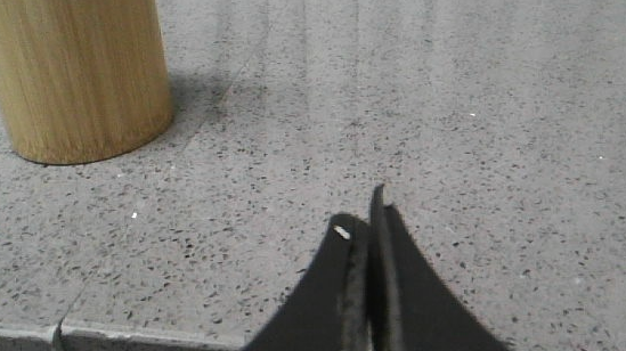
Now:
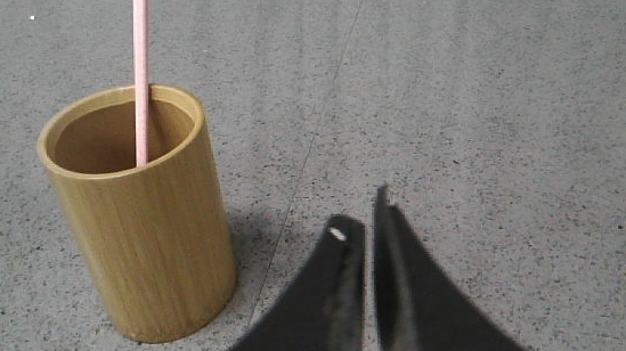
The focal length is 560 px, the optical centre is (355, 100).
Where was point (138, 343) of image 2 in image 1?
[43, 166]
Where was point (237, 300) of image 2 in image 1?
[171, 133]
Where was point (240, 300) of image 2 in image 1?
[174, 133]
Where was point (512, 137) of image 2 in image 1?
[488, 28]
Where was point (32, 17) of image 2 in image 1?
out of view
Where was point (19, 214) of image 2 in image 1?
out of view
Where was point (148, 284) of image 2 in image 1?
[56, 66]
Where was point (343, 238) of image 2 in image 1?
on the gripper
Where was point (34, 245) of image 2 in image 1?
out of view
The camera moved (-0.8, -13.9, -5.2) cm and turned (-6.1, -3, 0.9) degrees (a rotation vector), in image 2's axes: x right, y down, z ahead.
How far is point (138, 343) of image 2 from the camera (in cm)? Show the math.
Same point in image 1: (43, 166)
Lens distortion: small
Without the rotation = (43, 166) rotated by (6.1, 3, -0.9) degrees = (83, 110)
Shift in y = 110 − 343 = -233 px
Pixels from centre = 110 − 100 = 10 px
Depth = (focal length × move down − pixels from centre × move ahead) / shift = (560 × (-13.9) − 10 × (-5.2)) / (-233) = (-7784 − (-52)) / (-233) = -7732 / (-233) = 33.2 cm
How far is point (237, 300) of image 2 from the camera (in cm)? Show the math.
Same point in image 1: (171, 133)
Lens distortion: small
Without the rotation = (171, 133) rotated by (6.1, 3, -0.9) degrees = (203, 76)
Shift in y = 76 − 300 = -224 px
Pixels from centre = 76 − 100 = -24 px
Depth = (focal length × move down − pixels from centre × move ahead) / shift = (560 × (-13.9) − (-24) × (-5.2)) / (-224) = (-7784 − 124.8) / (-224) = -7908.8 / (-224) = 35.3 cm
